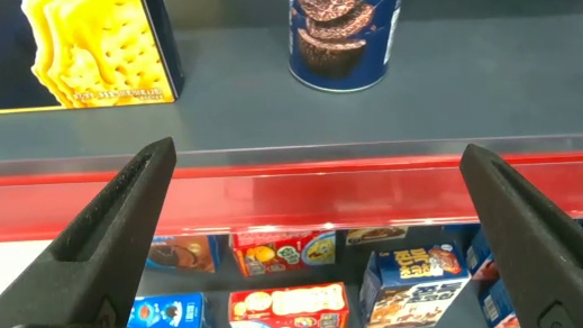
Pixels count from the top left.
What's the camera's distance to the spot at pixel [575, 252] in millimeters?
84 mm
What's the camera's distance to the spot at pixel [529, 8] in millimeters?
302 mm
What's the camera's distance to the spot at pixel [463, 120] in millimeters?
224 mm
